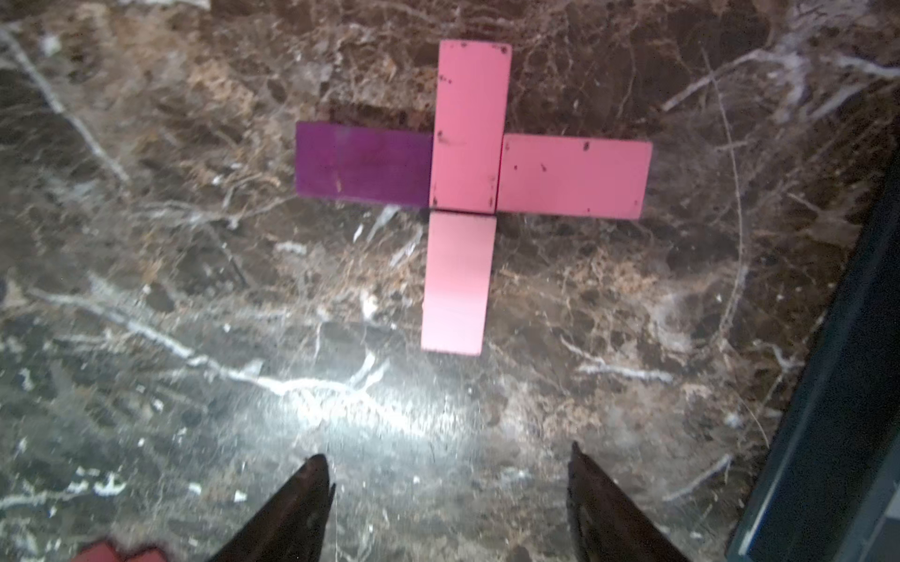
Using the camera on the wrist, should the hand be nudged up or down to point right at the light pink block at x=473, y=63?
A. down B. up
B
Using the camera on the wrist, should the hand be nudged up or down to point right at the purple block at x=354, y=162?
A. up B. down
A
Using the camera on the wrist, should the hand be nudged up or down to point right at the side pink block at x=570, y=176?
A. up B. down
A
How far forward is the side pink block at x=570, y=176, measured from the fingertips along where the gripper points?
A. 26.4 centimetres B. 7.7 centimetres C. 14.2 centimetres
B
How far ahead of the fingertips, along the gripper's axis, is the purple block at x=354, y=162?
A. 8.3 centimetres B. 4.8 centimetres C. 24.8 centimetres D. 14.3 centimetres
A
